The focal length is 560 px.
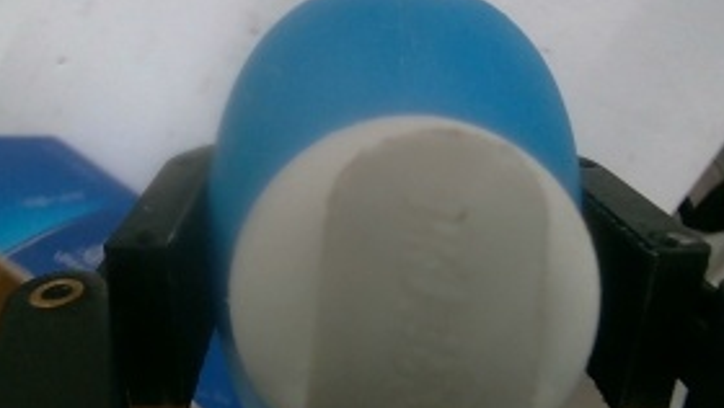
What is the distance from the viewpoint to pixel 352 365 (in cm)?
6.9

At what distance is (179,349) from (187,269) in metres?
0.011

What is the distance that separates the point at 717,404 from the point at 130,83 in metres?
0.396

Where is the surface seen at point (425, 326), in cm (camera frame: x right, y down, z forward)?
(0.7, 1.5, 6.9)

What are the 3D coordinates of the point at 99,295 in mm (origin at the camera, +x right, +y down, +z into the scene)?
(-34, 12, 71)

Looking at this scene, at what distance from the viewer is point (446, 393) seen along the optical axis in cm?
7.1

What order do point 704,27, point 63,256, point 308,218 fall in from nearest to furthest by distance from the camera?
point 308,218 < point 63,256 < point 704,27

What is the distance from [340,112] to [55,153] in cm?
37.0

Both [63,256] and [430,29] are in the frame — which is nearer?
[430,29]

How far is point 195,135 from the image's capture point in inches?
15.34

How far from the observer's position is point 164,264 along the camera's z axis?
0.238ft

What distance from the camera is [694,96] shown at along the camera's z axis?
35.6 centimetres

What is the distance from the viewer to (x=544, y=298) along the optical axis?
0.070 metres

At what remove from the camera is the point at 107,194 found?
1.203ft

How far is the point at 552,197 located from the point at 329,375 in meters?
0.034

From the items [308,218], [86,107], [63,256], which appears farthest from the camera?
[86,107]

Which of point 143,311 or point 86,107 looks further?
point 86,107

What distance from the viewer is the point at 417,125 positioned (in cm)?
6.6

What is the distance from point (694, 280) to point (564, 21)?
316mm

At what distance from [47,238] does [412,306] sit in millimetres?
266

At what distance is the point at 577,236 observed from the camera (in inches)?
2.78

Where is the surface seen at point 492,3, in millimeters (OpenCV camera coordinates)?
(83, -128, 357)

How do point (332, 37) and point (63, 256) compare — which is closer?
point (332, 37)
